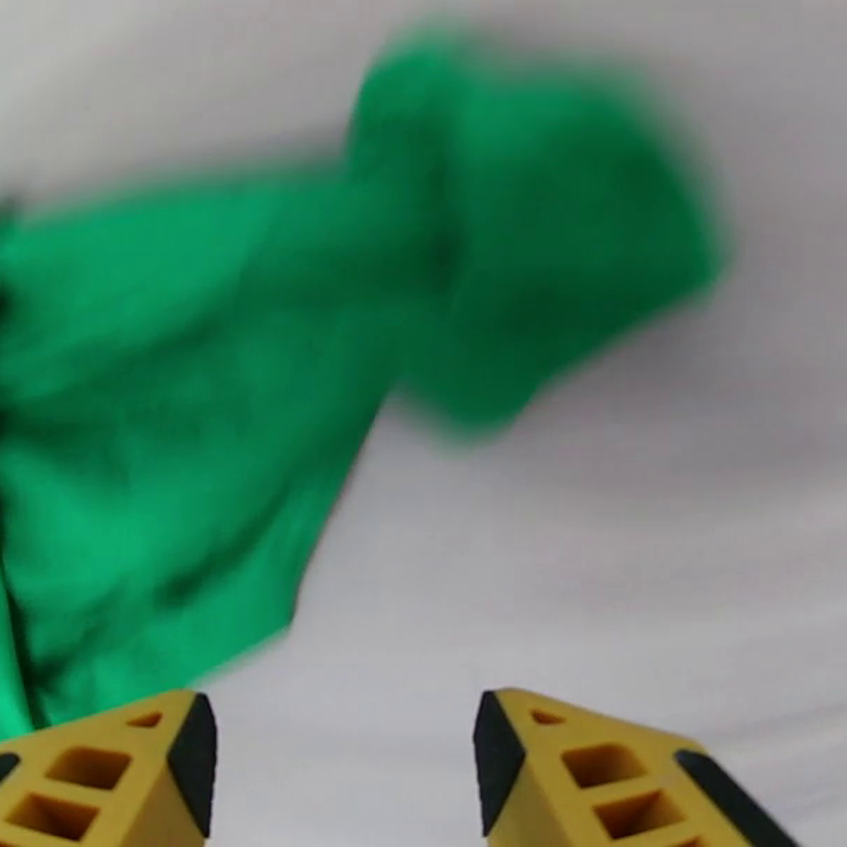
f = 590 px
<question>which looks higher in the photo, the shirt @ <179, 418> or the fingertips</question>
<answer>The shirt @ <179, 418>.</answer>
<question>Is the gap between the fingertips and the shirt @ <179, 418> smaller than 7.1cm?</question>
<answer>No.</answer>
